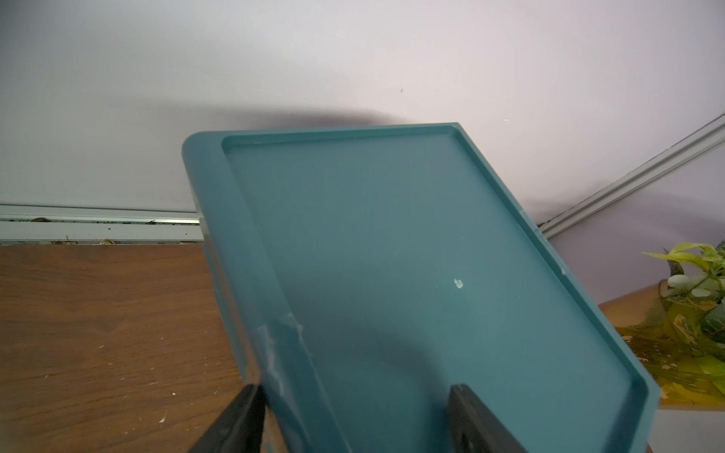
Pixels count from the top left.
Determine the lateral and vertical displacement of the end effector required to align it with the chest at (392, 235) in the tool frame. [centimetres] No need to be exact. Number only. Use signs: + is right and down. [+2, -3]
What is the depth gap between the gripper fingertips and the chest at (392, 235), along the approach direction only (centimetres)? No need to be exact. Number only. 5
